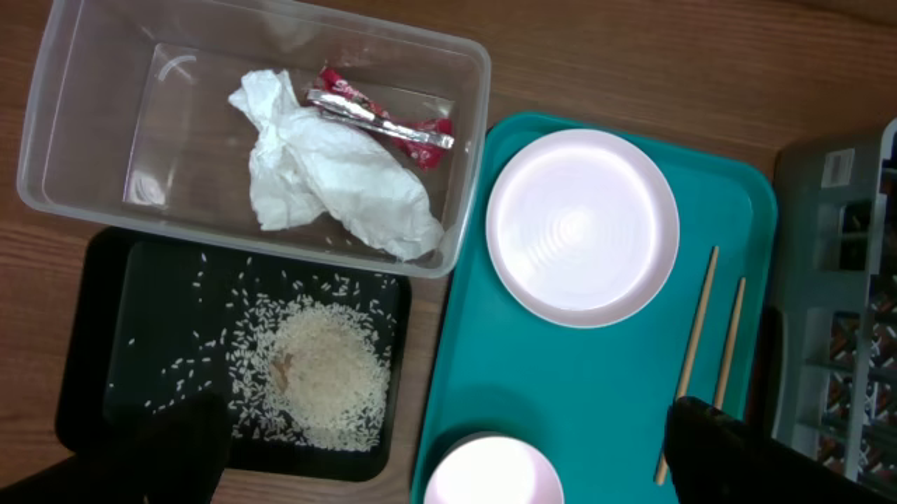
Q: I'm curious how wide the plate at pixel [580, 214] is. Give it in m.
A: ~0.186 m
